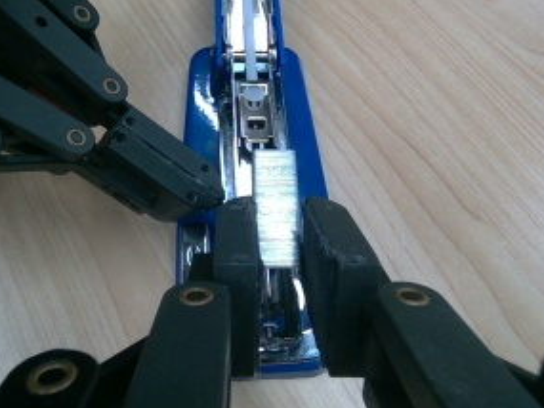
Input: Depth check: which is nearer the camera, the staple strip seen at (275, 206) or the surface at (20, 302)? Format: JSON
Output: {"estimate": "staple strip seen at (275, 206)"}
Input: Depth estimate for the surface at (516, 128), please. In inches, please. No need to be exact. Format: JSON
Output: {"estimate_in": 8}
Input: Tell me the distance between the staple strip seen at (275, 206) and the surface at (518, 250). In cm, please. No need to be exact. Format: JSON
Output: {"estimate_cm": 12}
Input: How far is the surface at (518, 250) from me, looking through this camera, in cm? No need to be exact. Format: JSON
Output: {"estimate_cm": 17}
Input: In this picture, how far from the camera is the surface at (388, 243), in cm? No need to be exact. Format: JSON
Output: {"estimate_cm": 16}
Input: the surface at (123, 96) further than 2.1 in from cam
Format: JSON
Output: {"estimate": true}
